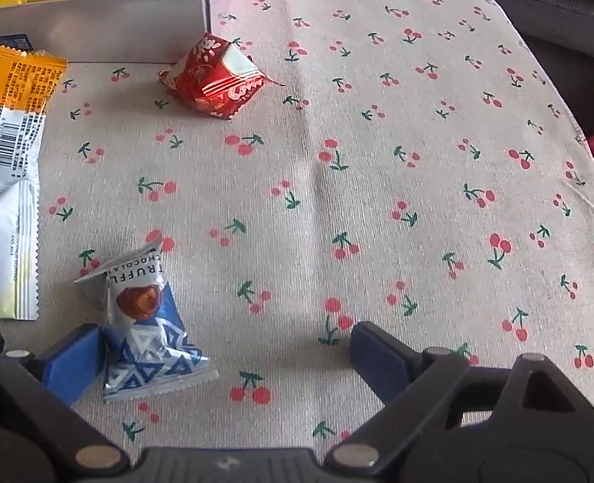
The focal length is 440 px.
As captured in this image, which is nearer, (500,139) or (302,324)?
(302,324)

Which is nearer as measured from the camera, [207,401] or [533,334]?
[207,401]

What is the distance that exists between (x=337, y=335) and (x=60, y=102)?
0.611ft

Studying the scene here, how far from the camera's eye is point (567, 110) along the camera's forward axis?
0.834 feet

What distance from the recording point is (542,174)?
21.8cm

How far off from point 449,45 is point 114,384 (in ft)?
0.917

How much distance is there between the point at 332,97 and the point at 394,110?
0.034m

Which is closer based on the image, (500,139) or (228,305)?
(228,305)

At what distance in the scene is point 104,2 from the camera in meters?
0.185

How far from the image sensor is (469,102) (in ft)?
0.779

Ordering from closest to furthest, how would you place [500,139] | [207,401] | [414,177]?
[207,401], [414,177], [500,139]

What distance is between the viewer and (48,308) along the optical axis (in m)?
0.151

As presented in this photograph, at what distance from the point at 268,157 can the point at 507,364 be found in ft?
0.462

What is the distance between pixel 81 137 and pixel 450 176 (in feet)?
0.604

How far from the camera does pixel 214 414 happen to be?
14.2 centimetres

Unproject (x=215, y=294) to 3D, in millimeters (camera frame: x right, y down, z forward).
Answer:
(-31, 20, 164)

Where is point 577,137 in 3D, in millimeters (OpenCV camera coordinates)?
(191, -66, 241)

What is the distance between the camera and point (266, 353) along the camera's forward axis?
0.510 ft

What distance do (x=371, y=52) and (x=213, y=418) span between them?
8.69 inches

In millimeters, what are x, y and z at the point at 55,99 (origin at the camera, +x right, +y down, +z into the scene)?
(-131, -79, 205)

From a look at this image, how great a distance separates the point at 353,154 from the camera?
0.671 feet

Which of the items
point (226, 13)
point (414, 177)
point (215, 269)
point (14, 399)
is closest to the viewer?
point (14, 399)

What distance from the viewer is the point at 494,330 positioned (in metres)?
0.170
